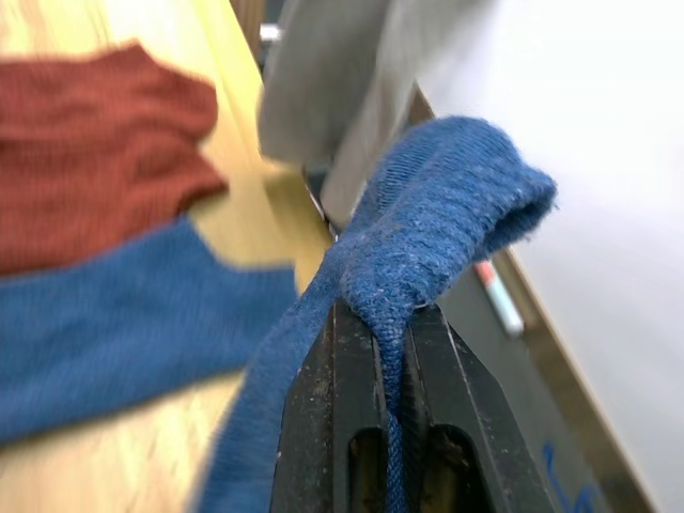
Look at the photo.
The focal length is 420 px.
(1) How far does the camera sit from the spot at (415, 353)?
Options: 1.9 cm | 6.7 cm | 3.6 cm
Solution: 6.7 cm
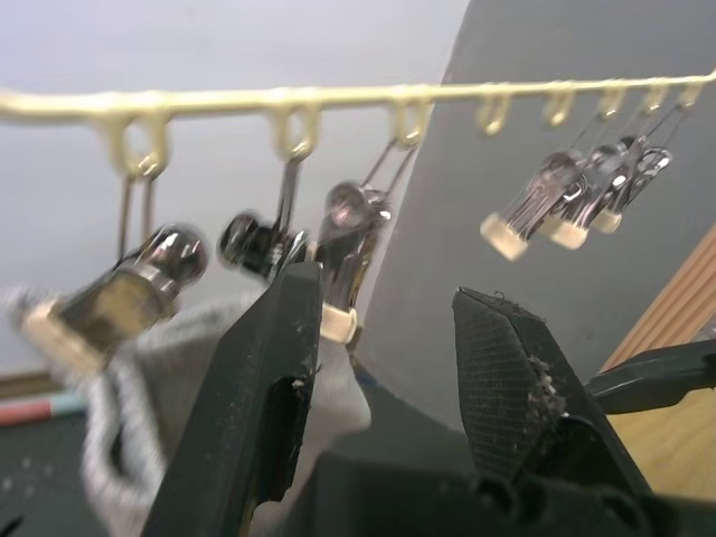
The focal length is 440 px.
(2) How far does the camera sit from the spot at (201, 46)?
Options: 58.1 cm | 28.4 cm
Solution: 58.1 cm
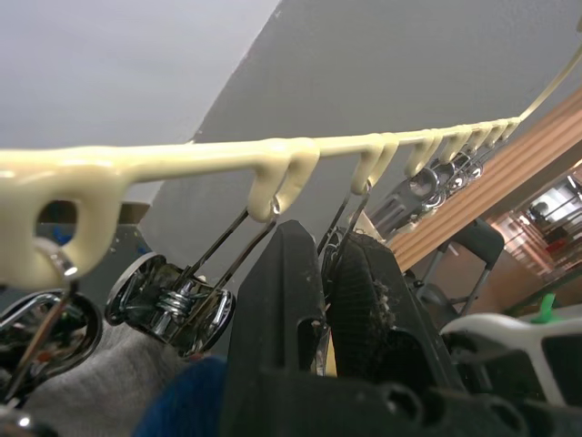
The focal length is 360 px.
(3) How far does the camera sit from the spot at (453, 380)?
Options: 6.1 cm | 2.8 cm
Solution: 6.1 cm
